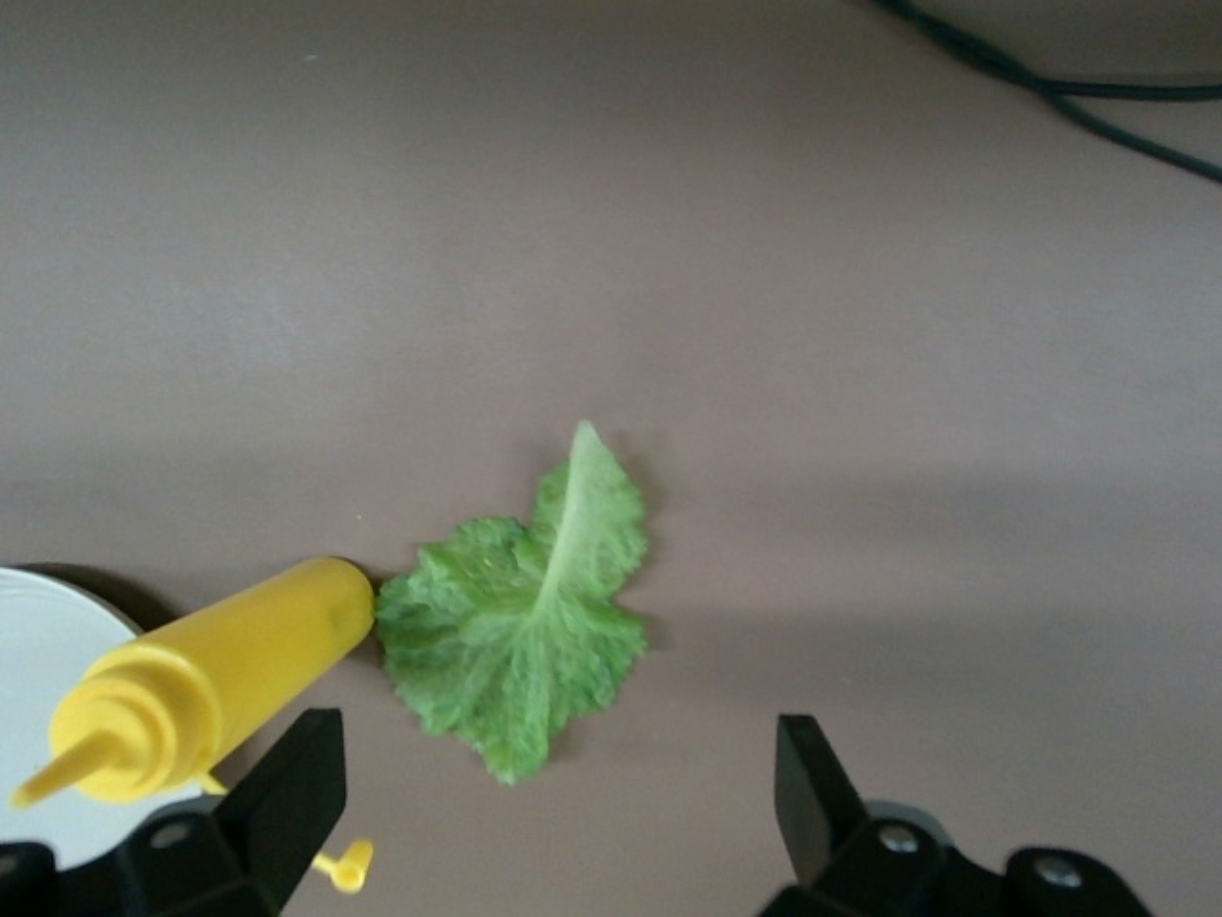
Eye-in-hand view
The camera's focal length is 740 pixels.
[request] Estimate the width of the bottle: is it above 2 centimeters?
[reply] Yes.
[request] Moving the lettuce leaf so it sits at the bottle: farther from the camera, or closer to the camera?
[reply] closer
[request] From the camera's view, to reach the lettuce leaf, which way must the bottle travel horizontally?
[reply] right
